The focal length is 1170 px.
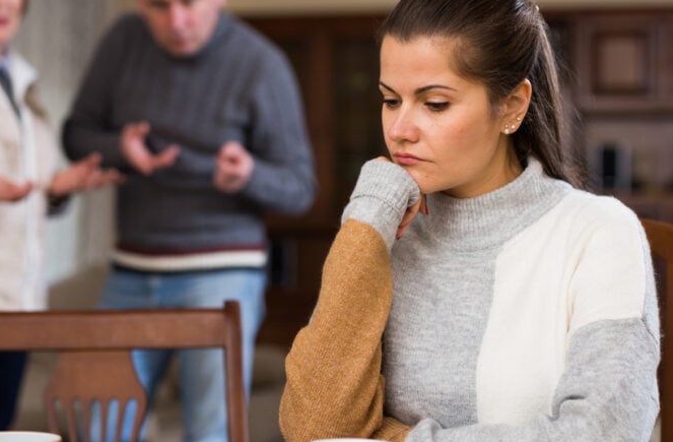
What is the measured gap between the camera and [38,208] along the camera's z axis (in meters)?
2.46

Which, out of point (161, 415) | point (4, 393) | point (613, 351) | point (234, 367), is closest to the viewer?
point (613, 351)

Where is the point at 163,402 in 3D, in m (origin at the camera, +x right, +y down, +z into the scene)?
(-0.63, 0.66, 4.26)

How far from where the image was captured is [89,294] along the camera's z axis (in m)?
4.82

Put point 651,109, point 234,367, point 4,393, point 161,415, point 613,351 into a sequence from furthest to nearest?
point 651,109 > point 161,415 > point 4,393 > point 234,367 > point 613,351

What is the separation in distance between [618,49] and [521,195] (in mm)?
4568

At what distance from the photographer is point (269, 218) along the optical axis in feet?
19.7

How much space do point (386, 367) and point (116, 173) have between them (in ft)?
4.49

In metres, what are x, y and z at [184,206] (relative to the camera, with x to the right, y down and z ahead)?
(-0.34, -0.03, 2.60)

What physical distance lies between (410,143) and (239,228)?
1.33 m

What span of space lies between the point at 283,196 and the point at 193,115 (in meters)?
0.28

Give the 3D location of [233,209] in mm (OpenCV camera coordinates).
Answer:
(-228, -25, 2615)

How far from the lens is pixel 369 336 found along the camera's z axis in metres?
1.25

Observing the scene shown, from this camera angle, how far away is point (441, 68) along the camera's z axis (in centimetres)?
131

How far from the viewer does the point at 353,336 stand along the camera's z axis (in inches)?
49.2

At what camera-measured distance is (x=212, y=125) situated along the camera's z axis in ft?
8.59

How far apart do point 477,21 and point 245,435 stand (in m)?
0.58

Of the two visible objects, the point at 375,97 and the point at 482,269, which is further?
the point at 375,97

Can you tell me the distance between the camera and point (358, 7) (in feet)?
20.0

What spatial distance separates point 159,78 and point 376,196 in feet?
4.83

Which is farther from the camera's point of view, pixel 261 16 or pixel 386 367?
pixel 261 16

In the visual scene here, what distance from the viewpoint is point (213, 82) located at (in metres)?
2.63
